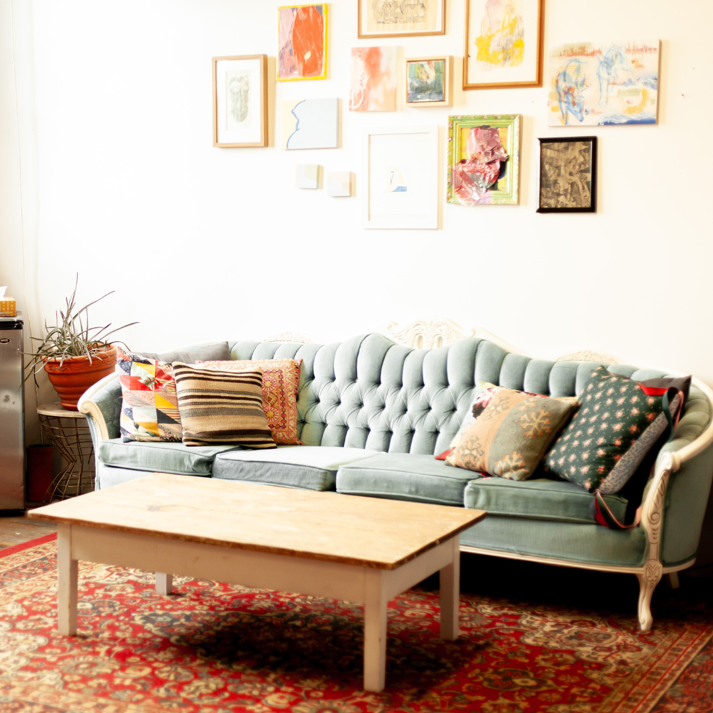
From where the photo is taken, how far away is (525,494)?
2.90 metres

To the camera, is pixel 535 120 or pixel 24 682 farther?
pixel 535 120

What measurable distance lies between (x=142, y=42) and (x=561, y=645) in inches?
140

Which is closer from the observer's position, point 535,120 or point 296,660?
point 296,660

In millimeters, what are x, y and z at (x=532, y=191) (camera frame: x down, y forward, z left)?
(-729, 3678, -776)

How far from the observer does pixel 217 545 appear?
2.33 meters

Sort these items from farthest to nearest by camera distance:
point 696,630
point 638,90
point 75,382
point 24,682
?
point 75,382
point 638,90
point 696,630
point 24,682

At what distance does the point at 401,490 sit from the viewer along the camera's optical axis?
3.11m

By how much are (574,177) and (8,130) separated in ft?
10.1

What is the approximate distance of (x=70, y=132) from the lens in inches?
179

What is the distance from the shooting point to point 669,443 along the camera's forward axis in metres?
2.85

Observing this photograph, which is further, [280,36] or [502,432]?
[280,36]

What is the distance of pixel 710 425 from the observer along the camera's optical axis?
2949 millimetres

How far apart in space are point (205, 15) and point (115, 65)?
59 centimetres

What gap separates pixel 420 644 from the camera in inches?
103

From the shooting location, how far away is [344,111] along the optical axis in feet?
13.1

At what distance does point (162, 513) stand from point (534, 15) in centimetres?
260

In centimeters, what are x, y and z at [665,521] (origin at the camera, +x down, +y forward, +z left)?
(55, 279, -103)

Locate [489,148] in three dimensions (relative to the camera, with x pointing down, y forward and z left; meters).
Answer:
(-0.93, 3.71, -0.59)

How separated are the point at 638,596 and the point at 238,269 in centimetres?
243

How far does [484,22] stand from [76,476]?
10.4ft

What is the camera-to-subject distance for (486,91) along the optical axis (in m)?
3.72

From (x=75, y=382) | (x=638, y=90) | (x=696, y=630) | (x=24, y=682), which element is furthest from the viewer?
(x=75, y=382)
